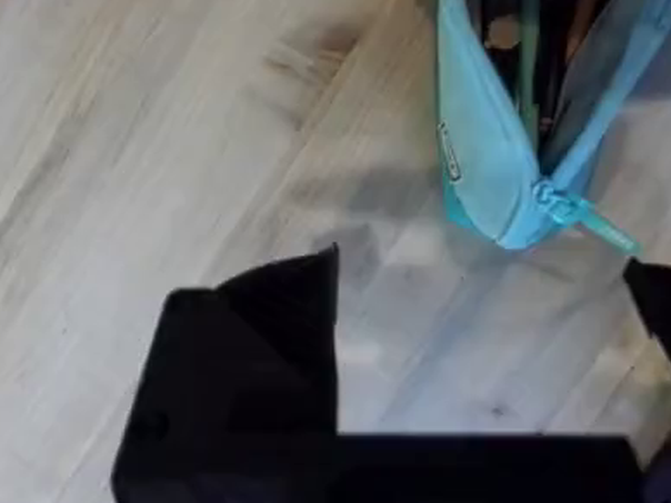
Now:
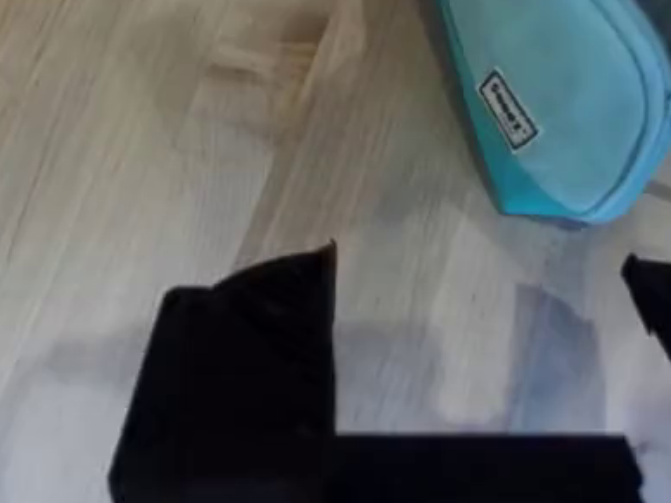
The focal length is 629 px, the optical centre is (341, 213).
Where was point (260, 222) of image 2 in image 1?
[272, 181]
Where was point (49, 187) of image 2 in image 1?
[143, 125]
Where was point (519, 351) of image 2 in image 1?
[430, 320]
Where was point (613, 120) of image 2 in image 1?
[504, 187]
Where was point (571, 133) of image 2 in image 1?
[482, 185]
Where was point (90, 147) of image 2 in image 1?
[174, 102]
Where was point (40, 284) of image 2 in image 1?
[128, 188]
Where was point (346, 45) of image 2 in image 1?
[369, 59]
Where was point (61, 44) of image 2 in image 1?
[168, 22]
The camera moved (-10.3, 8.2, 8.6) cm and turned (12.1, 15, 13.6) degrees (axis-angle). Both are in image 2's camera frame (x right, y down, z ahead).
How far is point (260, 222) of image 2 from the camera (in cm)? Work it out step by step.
In image 1: (272, 181)
Lens distortion: small
Without the rotation = (272, 181) rotated by (-12.1, -15, -13.6) degrees = (105, 356)
Parallax in x = 105 - 260 = -155 px
Pixels from centre = 105 - 341 = -236 px
Depth = (focal length * move right - pixels from centre * move ahead) / parallax = (629 * (-10.3) - (-236) * 8.6) / (-155) = (-6478.7 - (-2029.6)) / (-155) = -4449.1 / (-155) = 28.7 cm
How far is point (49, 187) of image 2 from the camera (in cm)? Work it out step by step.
In image 1: (143, 125)
Lens distortion: small
Without the rotation = (143, 125) rotated by (-12.1, -15, -13.6) degrees = (-60, 332)
Parallax in y = 332 - 187 = 145 px
Pixels from centre = 332 - 213 = 119 px
Depth = (focal length * move down - pixels from centre * move ahead) / parallax = (629 * 8.2 - 119 * 8.6) / 145 = (5157.8 - 1023.4) / 145 = 4134.4 / 145 = 28.5 cm
